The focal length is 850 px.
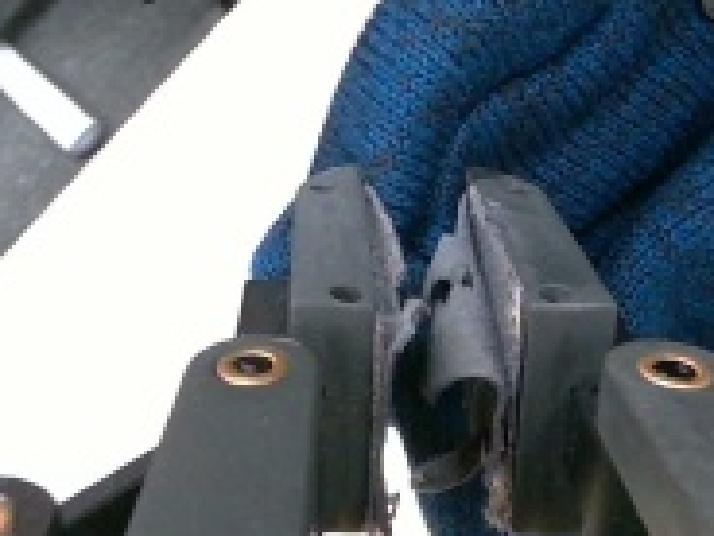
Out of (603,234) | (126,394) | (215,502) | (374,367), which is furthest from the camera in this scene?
(126,394)

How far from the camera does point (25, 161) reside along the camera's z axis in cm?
143.7

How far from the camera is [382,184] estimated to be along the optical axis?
0.322ft

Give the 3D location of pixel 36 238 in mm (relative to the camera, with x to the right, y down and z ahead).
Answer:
(-151, -14, 393)

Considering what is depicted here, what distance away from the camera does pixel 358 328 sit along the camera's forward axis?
0.256 ft

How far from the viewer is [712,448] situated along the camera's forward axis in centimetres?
6.3

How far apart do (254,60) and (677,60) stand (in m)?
0.318

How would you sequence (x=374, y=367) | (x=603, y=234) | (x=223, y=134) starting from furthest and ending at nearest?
(x=223, y=134) > (x=603, y=234) > (x=374, y=367)

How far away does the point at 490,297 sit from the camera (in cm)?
8.8

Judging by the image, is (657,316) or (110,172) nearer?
(657,316)

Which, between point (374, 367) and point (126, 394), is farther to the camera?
point (126, 394)

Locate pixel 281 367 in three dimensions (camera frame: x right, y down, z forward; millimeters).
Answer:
(-6, 8, 72)

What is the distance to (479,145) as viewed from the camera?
0.319 feet

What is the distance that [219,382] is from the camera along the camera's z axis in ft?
0.229

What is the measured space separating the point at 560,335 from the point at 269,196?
28.3 centimetres

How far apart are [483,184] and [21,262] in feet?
1.117

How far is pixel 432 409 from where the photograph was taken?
3.62 inches

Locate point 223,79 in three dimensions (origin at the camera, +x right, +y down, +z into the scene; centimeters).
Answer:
(-6.4, -9.0, 39.7)

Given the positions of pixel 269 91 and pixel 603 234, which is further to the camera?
pixel 269 91

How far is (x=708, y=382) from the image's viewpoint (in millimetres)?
70

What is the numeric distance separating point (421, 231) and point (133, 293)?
275 millimetres

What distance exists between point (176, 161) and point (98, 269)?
0.196 ft
